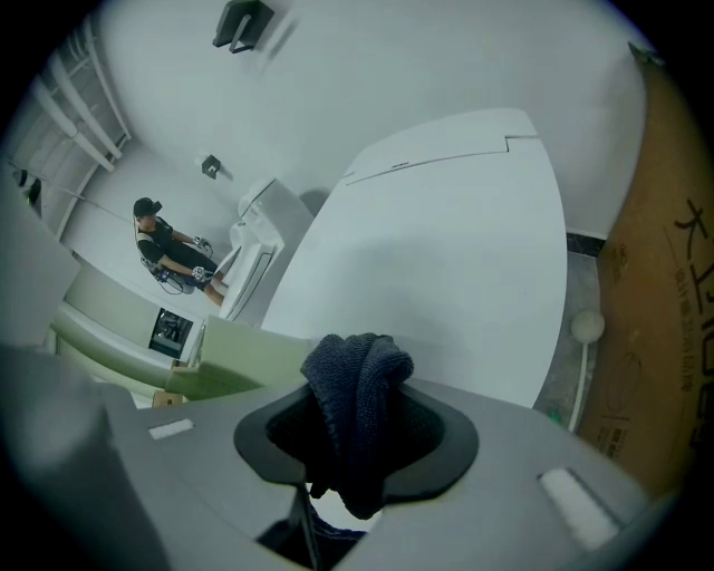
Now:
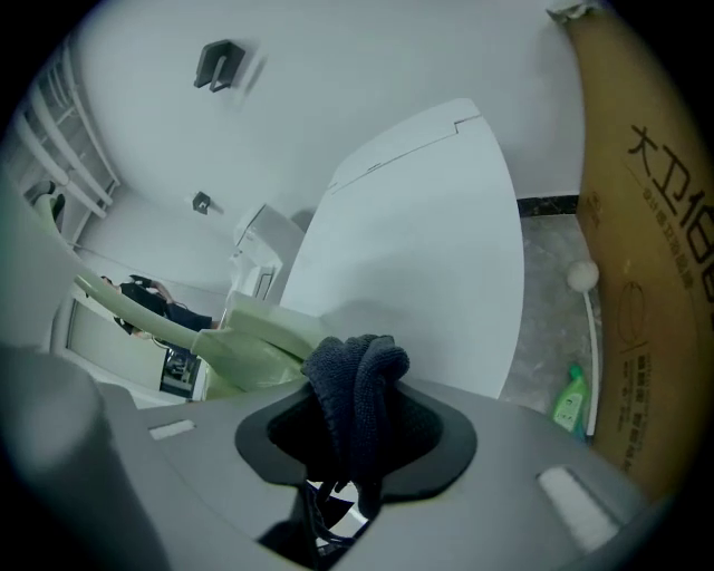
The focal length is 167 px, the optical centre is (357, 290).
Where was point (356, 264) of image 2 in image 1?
[359, 291]
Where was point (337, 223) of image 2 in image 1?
[346, 225]
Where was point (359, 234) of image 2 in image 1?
[370, 251]
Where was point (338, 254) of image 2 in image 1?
[341, 268]
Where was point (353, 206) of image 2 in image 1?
[368, 210]
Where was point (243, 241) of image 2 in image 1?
[248, 214]
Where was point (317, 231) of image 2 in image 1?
[323, 227]
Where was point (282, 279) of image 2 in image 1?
[283, 261]
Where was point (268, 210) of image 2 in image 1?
[277, 185]
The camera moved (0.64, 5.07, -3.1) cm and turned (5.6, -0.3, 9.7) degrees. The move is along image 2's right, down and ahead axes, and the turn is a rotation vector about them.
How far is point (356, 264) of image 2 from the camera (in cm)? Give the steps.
Match in image 1: (359, 291)
Lens distortion: small
Without the rotation = (359, 291) rotated by (-5.6, 0.3, -9.7) degrees = (361, 307)
Disparity in y = 307 - 264 = 43 px
Pixels from centre = 307 - 290 = 17 px
Depth = (focal length * move down - pixels from centre * move ahead) / disparity = (167 * 5.07 - 17 * (-3.1)) / 43 = (846.69 - (-52.7)) / 43 = 899.39 / 43 = 20.9 cm
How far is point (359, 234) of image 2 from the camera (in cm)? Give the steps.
Match in image 1: (370, 251)
Lens distortion: small
Without the rotation = (370, 251) rotated by (-5.6, 0.3, -9.7) degrees = (365, 266)
Disparity in y = 266 - 234 = 32 px
Pixels from centre = 266 - 290 = -24 px
Depth = (focal length * move down - pixels from centre * move ahead) / disparity = (167 * 5.07 - (-24) * (-3.1)) / 32 = (846.69 - 74.4) / 32 = 772.29 / 32 = 24.1 cm
